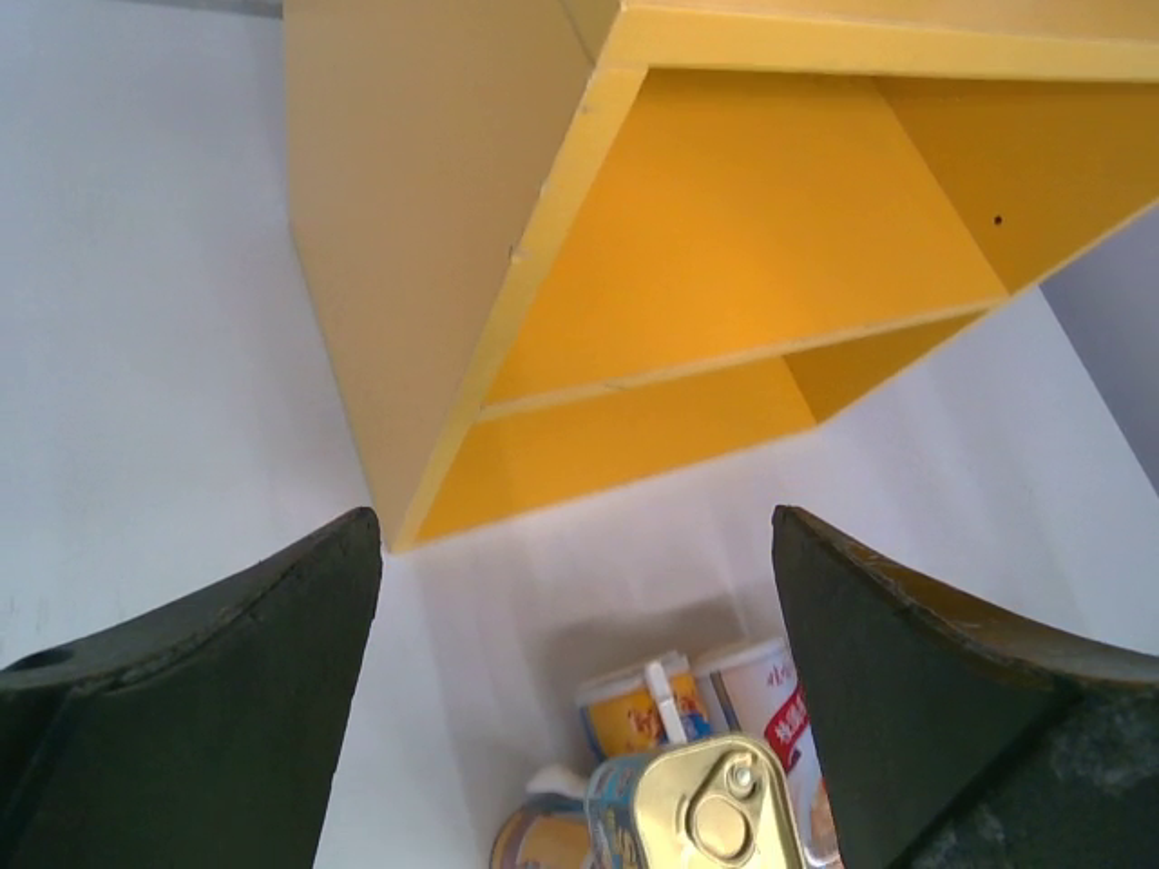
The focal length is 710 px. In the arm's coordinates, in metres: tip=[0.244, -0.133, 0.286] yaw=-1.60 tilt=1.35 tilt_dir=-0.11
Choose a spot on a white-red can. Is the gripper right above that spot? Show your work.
White-red can: pixel (747, 679)
Going straight down, the gripper lands at: (409, 682)
Gap right in the picture ≈ 0.174 m
Gap up in the picture ≈ 0.001 m
Picture right, in the arm's axes = (cos(yaw), sin(yaw)) = (cos(-1.60), sin(-1.60)) = (-0.029, -1.000)
Picture up, in the arm's axes = (-sin(yaw), cos(yaw)) = (1.000, -0.029)
Move = gap right × picture right + gap up × picture up = 0.174 × (-0.029, -1.000) + 0.001 × (1.000, -0.029) = (-0.004, -0.174) m
Target = tip + move = (0.244, -0.133) + (-0.004, -0.174) = (0.240, -0.307) m
Length of the move = √((-0.004)² + (-0.174)²) = 0.174 m
Lined up (within 0.02 m)? 0.174 ≥ 0.02, so no
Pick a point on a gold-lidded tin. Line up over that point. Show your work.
Gold-lidded tin: pixel (707, 804)
Going straight down, the gripper lands at: (409, 682)
Gap right in the picture ≈ 0.074 m
Gap up in the picture ≈ -0.057 m
Picture right, in the arm's axes = (cos(yaw), sin(yaw)) = (cos(-1.60), sin(-1.60)) = (-0.029, -1.000)
Picture up, in the arm's axes = (-sin(yaw), cos(yaw)) = (1.000, -0.029)
Move = gap right × picture right + gap up × picture up = 0.074 × (-0.029, -1.000) + (-0.057) × (1.000, -0.029) = (-0.059, -0.072) m
Target = tip + move = (0.244, -0.133) + (-0.059, -0.072) = (0.185, -0.205) m
Length of the move = √((-0.059)² + (-0.072)²) = 0.093 m
Lined up already (within 0.02 m)? 0.093 ≥ 0.02, so no
